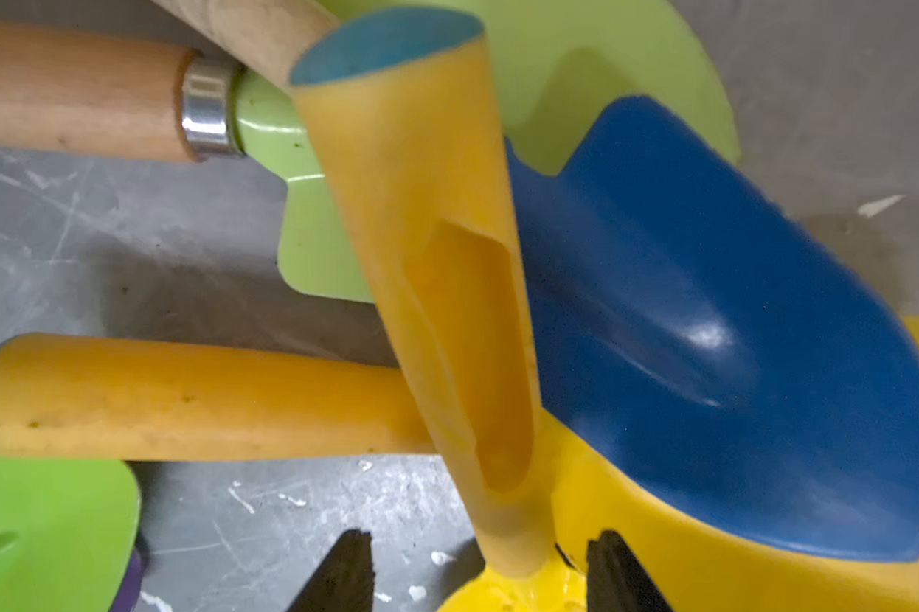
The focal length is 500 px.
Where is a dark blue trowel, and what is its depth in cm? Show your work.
Pixel: (727, 327)
Edge pixels: (612, 464), (813, 240)
Size in pixels = sqrt((813 - 612)^2 + (464 - 240)^2) = 301 px
Real size ≈ 5.5 cm
Distance from the camera = focal length * real size / size in pixels = 500 * 5.5 / 301 = 9.1 cm
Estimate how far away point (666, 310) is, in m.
0.094
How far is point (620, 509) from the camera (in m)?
0.114
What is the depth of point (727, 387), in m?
0.095
